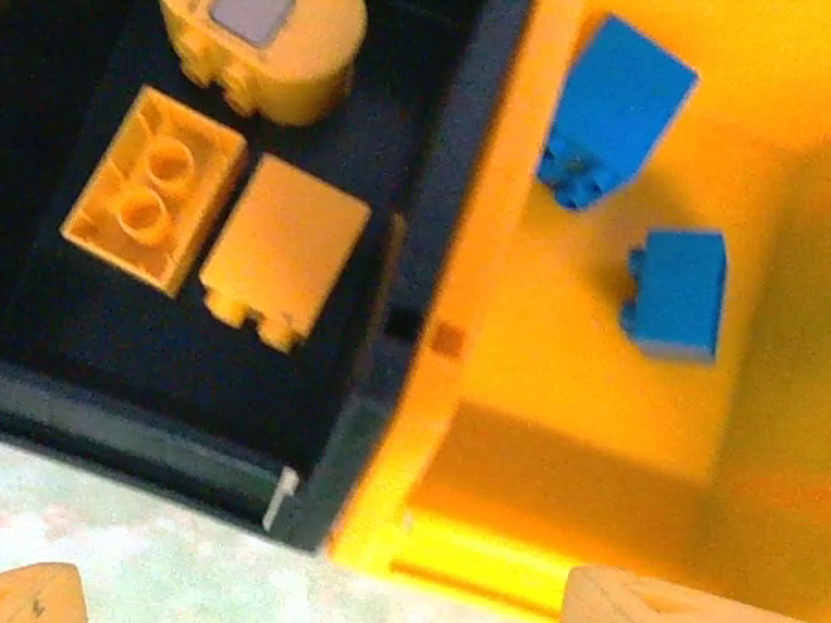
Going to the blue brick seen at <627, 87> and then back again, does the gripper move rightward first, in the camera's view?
Yes
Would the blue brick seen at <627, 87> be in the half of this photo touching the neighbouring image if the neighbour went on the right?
Yes
